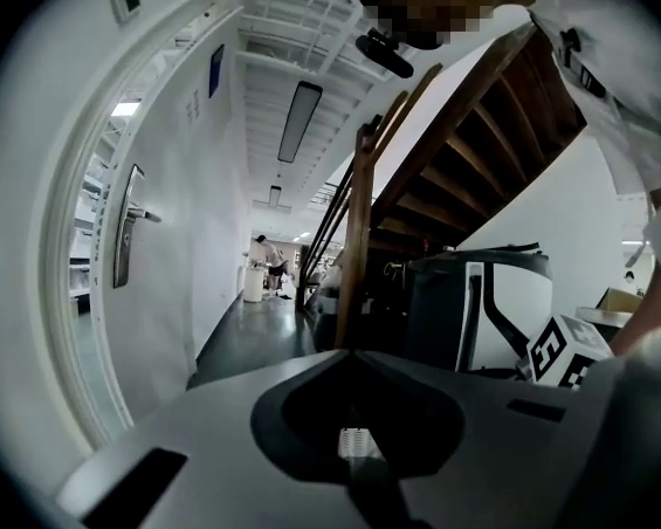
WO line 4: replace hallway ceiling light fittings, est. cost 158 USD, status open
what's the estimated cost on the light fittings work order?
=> The estimated cost is 158 USD.
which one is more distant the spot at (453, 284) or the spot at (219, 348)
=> spot at (219, 348)
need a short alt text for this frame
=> Fisheye view of a white-walled workspace with an open door on the left and a wooden staircase on the right.
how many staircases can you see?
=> Just one
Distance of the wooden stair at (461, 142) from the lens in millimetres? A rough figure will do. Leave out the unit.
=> 864
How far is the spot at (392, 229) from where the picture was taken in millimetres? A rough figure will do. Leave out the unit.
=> 1482
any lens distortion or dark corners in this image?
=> Yes, there's strong fisheye distortion and the corners go dark.
